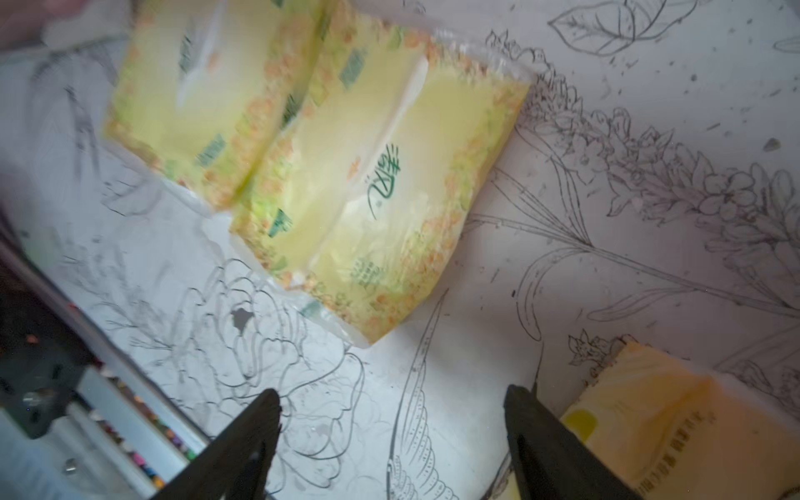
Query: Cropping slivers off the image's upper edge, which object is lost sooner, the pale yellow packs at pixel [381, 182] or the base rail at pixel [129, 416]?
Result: the pale yellow packs
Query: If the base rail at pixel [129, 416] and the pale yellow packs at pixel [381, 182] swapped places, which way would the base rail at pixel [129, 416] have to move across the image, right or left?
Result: right
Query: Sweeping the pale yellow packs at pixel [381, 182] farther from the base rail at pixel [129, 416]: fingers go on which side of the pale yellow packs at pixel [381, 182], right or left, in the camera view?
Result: left
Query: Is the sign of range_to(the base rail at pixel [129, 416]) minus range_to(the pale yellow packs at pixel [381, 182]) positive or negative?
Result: positive
